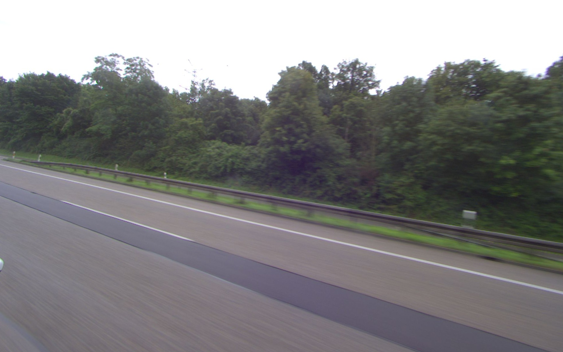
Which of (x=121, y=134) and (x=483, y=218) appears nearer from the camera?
(x=483, y=218)

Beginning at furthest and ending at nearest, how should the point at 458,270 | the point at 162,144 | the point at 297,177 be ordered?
the point at 162,144 → the point at 297,177 → the point at 458,270

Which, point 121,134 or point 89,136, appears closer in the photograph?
point 121,134

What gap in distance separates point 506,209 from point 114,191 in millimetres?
28803

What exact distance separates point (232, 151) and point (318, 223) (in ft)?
83.1

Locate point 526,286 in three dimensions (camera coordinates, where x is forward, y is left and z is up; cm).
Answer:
(637, -532, -230)

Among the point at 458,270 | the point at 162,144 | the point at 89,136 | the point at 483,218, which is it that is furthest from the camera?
the point at 89,136

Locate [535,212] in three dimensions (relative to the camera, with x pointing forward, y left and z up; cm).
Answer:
(2368, -2034, -281)

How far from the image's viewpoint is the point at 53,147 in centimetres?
5070

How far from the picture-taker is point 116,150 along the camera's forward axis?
43809 mm

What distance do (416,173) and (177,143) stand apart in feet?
98.7

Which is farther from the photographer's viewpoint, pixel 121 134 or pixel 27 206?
pixel 121 134

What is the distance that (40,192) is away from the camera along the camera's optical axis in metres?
11.4

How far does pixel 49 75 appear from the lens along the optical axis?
52.4 meters

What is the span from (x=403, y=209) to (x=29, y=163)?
35590mm

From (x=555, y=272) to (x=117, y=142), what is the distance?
167ft

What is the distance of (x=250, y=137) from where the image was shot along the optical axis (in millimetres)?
53256

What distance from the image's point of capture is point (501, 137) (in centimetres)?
2684

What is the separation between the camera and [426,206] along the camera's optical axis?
87.9 ft

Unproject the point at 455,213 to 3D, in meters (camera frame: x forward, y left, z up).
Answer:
(25.98, -15.27, -3.14)

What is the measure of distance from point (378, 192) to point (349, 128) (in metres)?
16.8

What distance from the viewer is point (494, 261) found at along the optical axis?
29.1ft

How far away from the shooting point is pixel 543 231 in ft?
75.4
